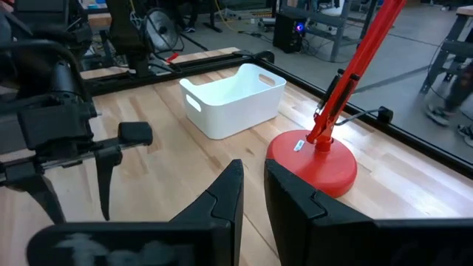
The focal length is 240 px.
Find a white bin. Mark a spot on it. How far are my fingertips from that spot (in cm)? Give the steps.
Where the fingertips would meet: pixel (258, 172), depth ≈ 10.9 cm
White bin: pixel (230, 103), depth ≈ 42.9 cm
Ahead = object depth - fingertip depth = 42.9 - 10.9 = 32.0 cm
Right of the fingertips ≈ -1.8 cm
Down from the fingertips ≈ -6.8 cm
Straight-line distance = √(ahead² + right² + down²) = √(32.0² + (-1.8)² + (-6.8)²) = 32.8 cm
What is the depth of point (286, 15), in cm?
345.1
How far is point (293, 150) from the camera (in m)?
0.407
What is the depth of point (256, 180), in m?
0.385
